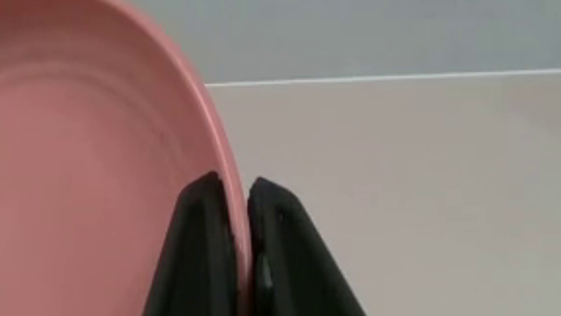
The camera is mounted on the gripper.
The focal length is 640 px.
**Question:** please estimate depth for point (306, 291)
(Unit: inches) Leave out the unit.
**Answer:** 3.7

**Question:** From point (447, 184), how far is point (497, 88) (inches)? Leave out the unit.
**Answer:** 7.8

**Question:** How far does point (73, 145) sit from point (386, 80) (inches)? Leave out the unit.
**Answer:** 27.8

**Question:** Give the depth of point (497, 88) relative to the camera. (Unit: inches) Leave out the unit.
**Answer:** 30.5

